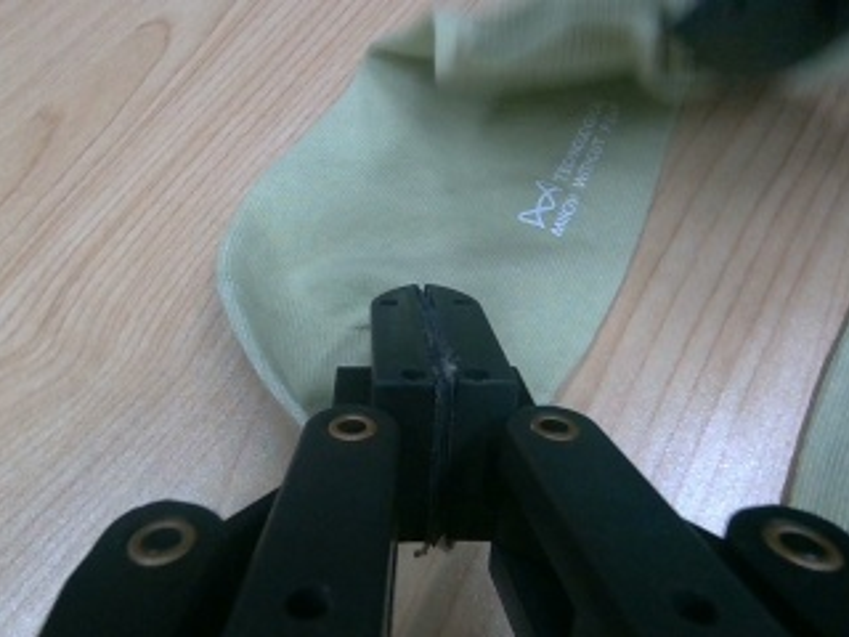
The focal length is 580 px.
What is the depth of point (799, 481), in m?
0.101
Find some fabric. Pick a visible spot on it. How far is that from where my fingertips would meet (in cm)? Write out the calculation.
Where the fingertips would meet: pixel (415, 357), depth: about 11.4 cm
Fabric: pixel (465, 181), depth: about 13.2 cm
Forward = object depth - fingertip depth = 13.2 - 11.4 = 1.8 cm
Right of the fingertips: about 1.3 cm
Down from the fingertips: about -3.9 cm
Total distance = sqrt(forward^2 + right^2 + down^2) = sqrt(1.8^2 + 1.3^2 + (-3.9)^2) = 4.5 cm
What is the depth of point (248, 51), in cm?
15.8
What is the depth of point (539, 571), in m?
0.065
